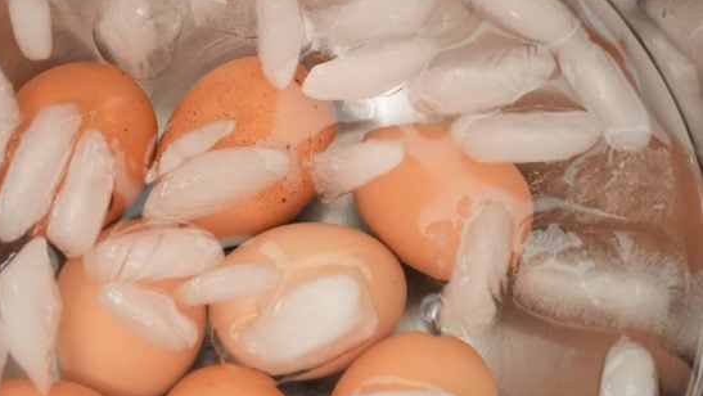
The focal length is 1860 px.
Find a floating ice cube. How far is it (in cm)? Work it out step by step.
Position in the image: (596, 282)
Edge pixels: (518, 270), (680, 293)
Apparent size = √((680 − 518)² + (293 − 270)²) = 164 px
Physical size ≈ 4.5 cm
Distance from the camera = focal length × physical size / apparent size = 1860 × 4.5 / 164 = 51.0 cm
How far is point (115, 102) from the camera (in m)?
0.518
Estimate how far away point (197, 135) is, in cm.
51.1
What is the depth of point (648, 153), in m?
0.513
